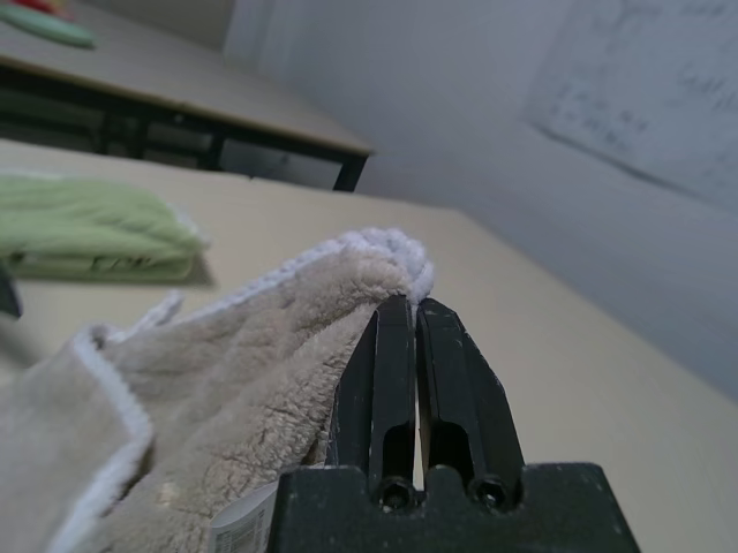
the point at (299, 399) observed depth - 138 mm
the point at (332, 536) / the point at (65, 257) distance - 417 mm
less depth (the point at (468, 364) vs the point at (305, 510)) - The point at (305, 510)
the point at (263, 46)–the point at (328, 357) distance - 2412 mm
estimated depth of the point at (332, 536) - 61 mm
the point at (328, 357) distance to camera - 140 mm
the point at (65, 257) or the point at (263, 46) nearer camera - The point at (65, 257)
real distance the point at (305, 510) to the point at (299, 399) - 76 mm
